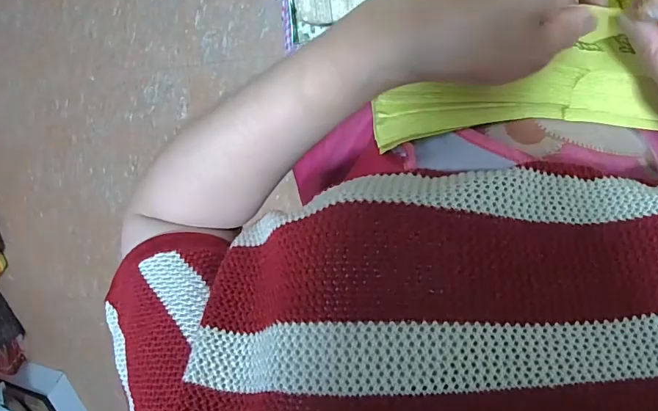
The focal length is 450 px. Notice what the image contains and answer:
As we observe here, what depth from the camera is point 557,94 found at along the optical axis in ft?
0.745

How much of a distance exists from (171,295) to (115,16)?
87.3 cm

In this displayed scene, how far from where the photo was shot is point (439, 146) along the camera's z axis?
10.18 inches

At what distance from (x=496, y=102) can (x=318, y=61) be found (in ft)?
0.346

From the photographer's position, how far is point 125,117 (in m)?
0.970

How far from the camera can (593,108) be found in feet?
0.744

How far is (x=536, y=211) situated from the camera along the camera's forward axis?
7.57 inches

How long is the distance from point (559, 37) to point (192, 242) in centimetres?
23.4

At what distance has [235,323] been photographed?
214mm

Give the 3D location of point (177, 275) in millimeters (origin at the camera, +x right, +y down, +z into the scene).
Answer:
(-88, 40, 247)

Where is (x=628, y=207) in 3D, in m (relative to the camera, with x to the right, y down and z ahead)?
(0.141, 0.003, 0.180)

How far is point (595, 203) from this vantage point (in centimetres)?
18.8

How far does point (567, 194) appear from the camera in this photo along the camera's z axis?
194mm

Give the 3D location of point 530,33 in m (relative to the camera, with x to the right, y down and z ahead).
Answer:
(0.089, -0.078, 0.178)

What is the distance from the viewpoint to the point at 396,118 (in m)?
0.250
